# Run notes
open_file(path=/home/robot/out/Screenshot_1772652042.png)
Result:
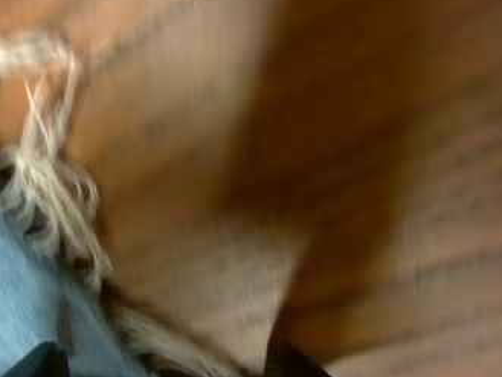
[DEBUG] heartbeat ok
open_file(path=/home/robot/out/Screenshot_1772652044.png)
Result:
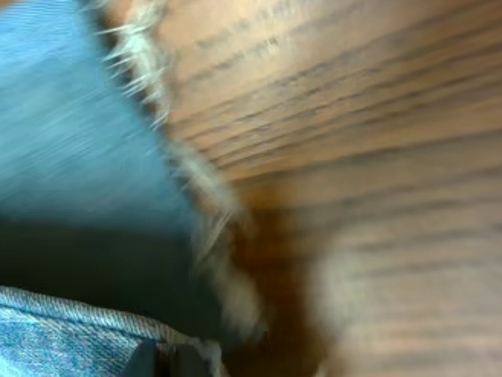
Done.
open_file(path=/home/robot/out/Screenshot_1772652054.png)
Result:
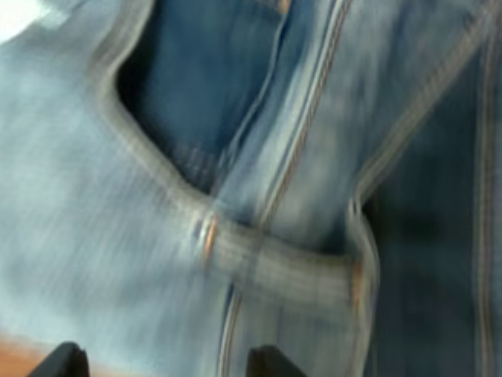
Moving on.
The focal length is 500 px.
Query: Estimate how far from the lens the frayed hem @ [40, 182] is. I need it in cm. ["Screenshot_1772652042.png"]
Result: Its depth is about 8.3 cm.
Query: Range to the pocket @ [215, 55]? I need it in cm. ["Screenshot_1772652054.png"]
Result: 19.2 cm from the camera.
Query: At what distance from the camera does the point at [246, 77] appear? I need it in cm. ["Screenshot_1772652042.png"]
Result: That's 7.6 cm.
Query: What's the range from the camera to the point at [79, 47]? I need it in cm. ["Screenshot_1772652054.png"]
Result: 20.3 cm.
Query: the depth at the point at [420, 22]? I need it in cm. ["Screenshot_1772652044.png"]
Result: Roughly 12.2 cm from the viewpoint.
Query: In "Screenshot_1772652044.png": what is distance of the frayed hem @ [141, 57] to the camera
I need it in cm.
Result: 13.8 cm from the camera.
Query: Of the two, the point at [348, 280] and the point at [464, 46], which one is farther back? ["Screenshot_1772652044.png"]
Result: The more distant is the point at [348, 280].
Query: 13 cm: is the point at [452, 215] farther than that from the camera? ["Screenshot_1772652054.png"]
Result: yes
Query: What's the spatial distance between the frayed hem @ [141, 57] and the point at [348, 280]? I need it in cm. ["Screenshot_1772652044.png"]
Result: Approximately 9.0 cm.
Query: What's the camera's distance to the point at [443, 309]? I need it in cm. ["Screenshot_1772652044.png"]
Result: 15.4 cm.
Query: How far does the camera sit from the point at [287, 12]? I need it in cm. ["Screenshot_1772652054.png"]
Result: Depth: 18.2 cm.
